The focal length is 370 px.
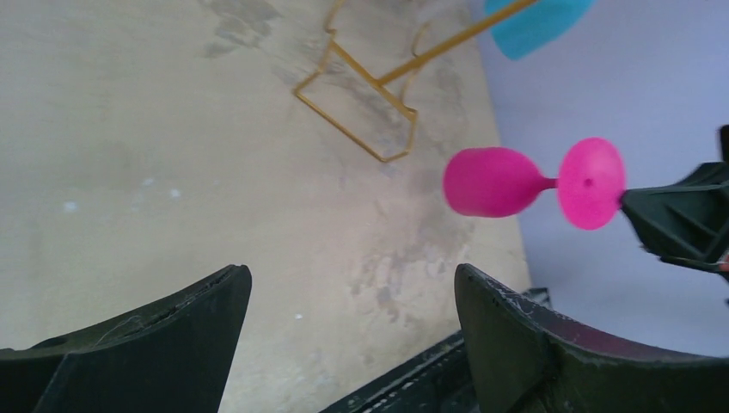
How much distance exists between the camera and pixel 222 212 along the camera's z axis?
33.7 centimetres

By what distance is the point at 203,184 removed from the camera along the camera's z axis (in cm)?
33.0

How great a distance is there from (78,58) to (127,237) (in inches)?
5.63

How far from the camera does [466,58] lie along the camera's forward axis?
72.1 centimetres

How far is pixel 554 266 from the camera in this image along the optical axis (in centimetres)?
74.1

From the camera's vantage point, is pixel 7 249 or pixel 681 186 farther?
pixel 681 186

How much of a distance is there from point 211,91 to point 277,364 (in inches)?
10.46

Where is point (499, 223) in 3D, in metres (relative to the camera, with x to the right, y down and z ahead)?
(0.240, 0.025, 0.687)

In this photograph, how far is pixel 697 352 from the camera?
59.2 cm

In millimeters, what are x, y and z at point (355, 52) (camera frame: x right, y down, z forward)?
(-20, -213, 501)

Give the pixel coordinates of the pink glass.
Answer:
(491,181)

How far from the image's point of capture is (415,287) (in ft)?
1.636

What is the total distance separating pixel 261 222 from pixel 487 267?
41.4 cm

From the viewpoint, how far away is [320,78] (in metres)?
0.449

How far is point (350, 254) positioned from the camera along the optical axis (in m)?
0.432

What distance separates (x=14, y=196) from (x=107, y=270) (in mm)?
74

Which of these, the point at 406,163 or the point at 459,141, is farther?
the point at 459,141

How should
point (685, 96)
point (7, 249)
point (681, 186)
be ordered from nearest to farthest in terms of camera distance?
point (7, 249) → point (681, 186) → point (685, 96)
